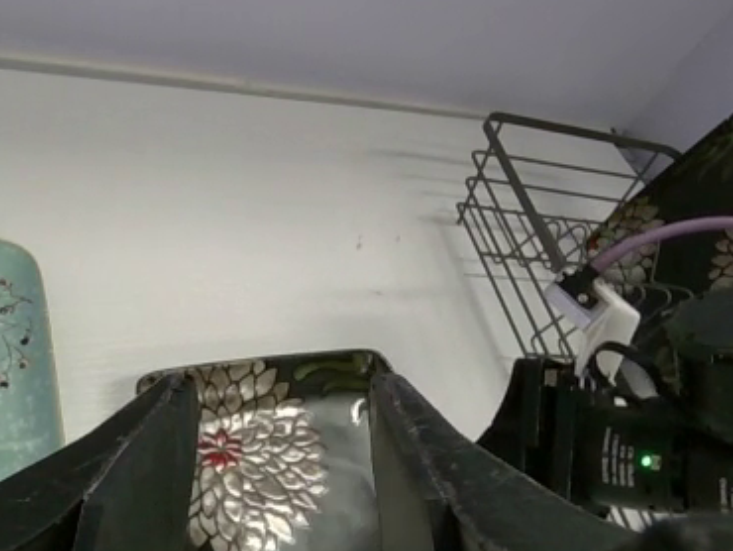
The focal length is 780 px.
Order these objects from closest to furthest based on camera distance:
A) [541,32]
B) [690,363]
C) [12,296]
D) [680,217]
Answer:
[690,363] → [12,296] → [680,217] → [541,32]

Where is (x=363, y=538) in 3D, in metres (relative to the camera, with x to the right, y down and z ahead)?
(-0.002, 0.163, 0.476)

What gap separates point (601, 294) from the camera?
0.446 m

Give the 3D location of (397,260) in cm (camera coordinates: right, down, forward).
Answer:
(2.5, -1.2, 67.4)

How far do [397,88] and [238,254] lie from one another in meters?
0.362

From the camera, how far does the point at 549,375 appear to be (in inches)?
16.46

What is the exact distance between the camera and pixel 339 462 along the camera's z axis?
1.656 ft

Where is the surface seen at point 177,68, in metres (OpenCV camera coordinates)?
(-0.184, -0.200, 0.746)

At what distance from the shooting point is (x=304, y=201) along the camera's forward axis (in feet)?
2.199

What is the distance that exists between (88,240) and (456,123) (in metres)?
0.471

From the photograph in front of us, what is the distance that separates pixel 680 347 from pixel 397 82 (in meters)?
0.569

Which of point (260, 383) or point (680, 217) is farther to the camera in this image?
point (680, 217)

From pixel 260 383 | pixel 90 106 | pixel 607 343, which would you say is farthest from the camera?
pixel 90 106

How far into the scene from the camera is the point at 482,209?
0.774 metres

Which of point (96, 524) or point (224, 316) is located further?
point (224, 316)

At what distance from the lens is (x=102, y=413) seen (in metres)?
0.456

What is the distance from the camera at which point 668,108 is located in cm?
100.9

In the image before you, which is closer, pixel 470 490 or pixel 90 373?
pixel 470 490

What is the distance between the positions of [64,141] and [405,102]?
0.408m

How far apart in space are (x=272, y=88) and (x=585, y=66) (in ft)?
1.282

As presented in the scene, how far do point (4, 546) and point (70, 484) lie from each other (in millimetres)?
22

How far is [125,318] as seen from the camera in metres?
0.508

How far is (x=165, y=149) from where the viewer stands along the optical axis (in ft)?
2.094
